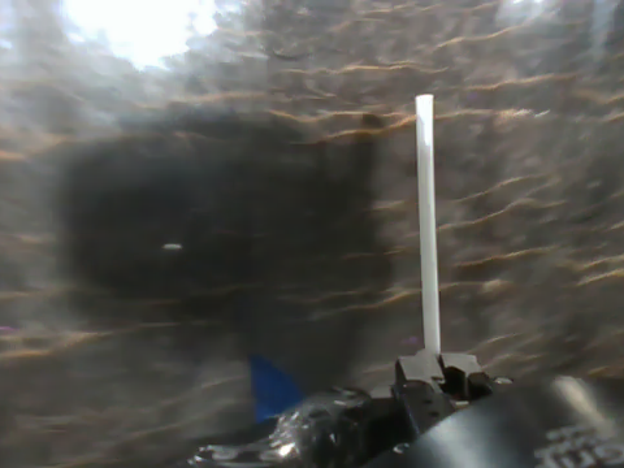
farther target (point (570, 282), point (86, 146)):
point (570, 282)
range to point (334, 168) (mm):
454
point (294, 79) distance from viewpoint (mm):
429
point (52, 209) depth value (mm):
416
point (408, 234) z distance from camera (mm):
485
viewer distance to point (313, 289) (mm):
479
